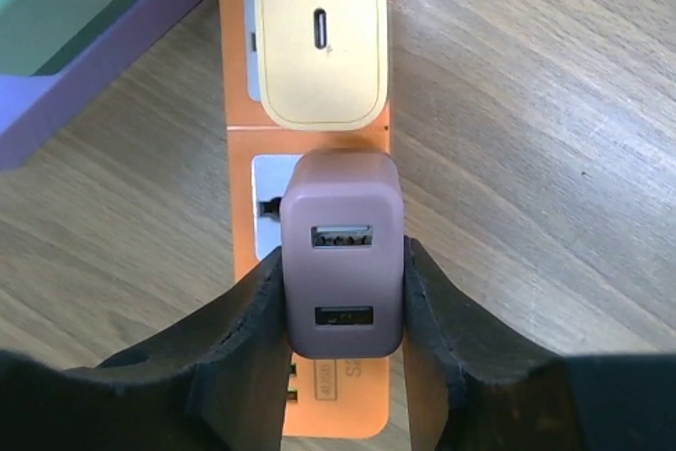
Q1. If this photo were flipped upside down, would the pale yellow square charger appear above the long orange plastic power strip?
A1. no

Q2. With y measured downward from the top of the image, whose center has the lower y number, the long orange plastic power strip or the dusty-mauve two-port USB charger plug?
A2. the dusty-mauve two-port USB charger plug

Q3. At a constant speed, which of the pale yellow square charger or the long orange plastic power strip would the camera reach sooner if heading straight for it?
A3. the pale yellow square charger

